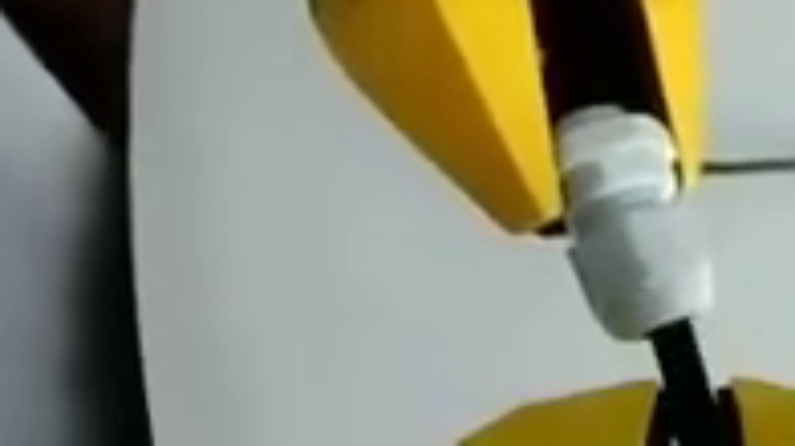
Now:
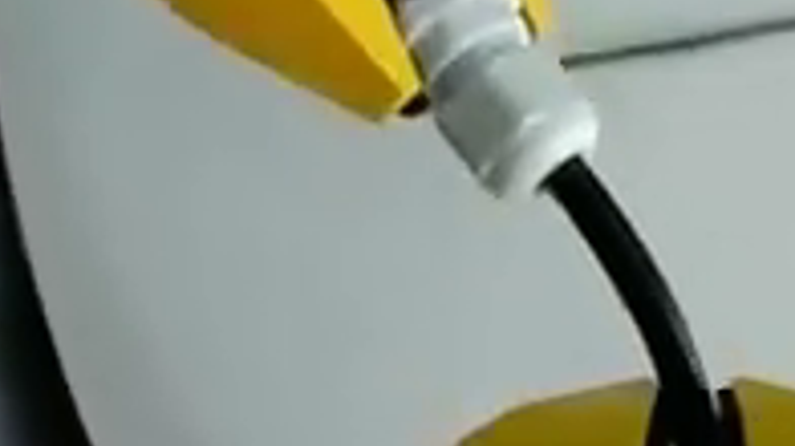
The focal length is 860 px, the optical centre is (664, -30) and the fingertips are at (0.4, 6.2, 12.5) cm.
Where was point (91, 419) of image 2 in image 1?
[154, 405]
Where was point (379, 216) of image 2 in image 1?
[477, 277]
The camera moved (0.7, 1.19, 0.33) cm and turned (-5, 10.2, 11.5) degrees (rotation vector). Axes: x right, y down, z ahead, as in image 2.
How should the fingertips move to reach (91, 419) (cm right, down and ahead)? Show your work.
Same point in image 1: (154, 405)
Lens distortion: too large to triangulate
Depth by eye ≈ 22.4 cm
Right of the camera ≈ -20.4 cm
Down from the camera ≈ 16.0 cm
From the fingertips = (right, down, depth) − fingertips = (-20.4, 16.0, 22.4) − (0.4, 6.2, 12.5) = (-20.8, 9.8, 9.9) cm
If I closed now, would that point be between the fingertips? no
